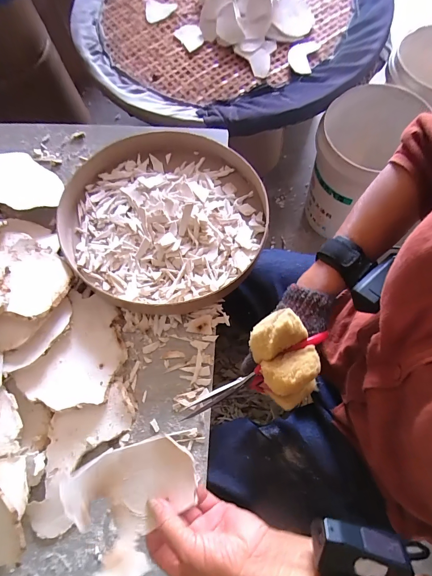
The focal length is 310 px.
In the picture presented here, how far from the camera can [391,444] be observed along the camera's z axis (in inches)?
10.92

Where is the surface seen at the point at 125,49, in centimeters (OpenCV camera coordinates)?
(-23.5, -62.2, 91.4)

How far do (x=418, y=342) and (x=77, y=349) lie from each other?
39.3 centimetres

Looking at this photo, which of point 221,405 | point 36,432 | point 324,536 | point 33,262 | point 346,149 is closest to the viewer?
point 324,536

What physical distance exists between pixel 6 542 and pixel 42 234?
0.403m

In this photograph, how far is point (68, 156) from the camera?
1.929ft

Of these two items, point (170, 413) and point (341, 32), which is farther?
point (341, 32)

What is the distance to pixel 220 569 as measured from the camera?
8.70 inches

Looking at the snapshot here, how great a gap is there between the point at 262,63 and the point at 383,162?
1.384 feet

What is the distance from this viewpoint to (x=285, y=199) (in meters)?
1.114

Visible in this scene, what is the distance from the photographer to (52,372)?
0.405m

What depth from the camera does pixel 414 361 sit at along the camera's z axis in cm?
24.1

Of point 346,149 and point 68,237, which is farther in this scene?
point 346,149

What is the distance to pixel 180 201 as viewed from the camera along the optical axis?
0.500 m

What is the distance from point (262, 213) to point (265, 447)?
1.145 ft

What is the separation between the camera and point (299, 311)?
34.1 centimetres

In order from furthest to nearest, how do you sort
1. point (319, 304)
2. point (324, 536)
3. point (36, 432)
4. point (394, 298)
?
point (36, 432), point (319, 304), point (394, 298), point (324, 536)

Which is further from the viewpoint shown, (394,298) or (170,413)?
(170,413)

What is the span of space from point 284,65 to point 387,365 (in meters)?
0.841

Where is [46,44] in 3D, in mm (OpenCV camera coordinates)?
(-496, -708, 1034)

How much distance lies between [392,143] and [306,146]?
1.007ft

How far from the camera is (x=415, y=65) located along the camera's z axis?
0.878 metres

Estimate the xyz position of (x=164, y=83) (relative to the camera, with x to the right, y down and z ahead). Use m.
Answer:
(-0.128, -0.516, 0.870)
